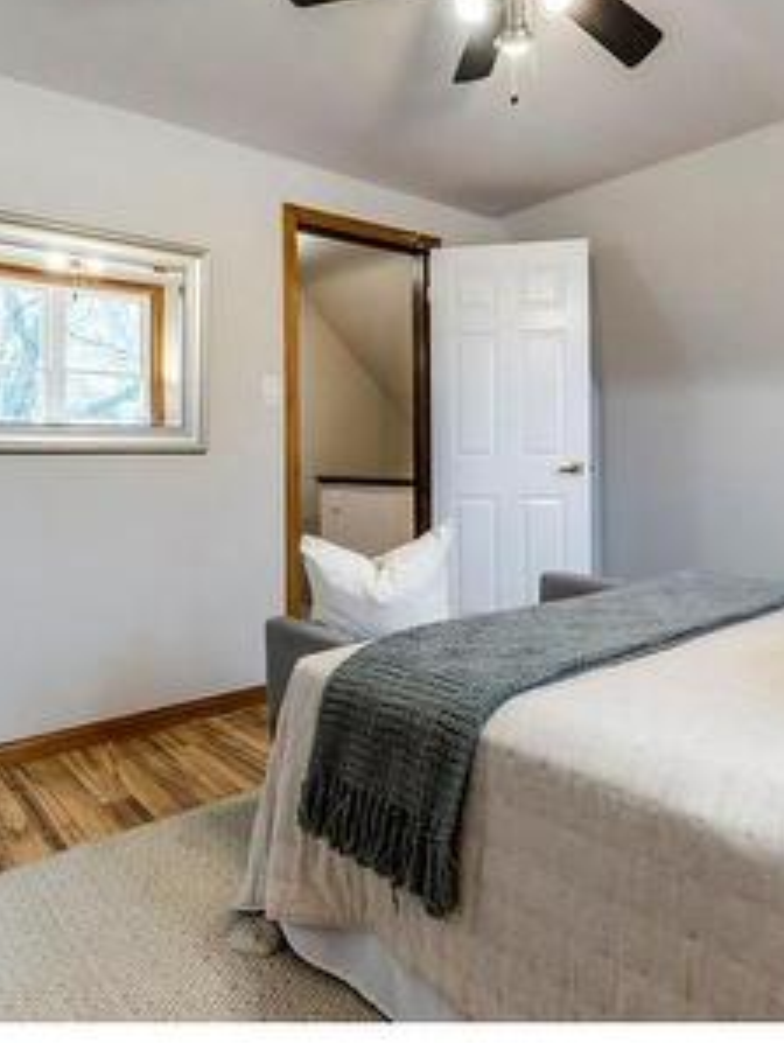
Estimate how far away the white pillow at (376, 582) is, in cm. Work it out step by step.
Opposite edges: (307, 582), (450, 582)
Actual size ~ 34.8 cm
Size in pixels = 450 - 307 = 143 px
Focal length ~ 770 px
Depth = focal length * actual size / size in pixels = 770 * 34.8 / 143 = 187.4 cm
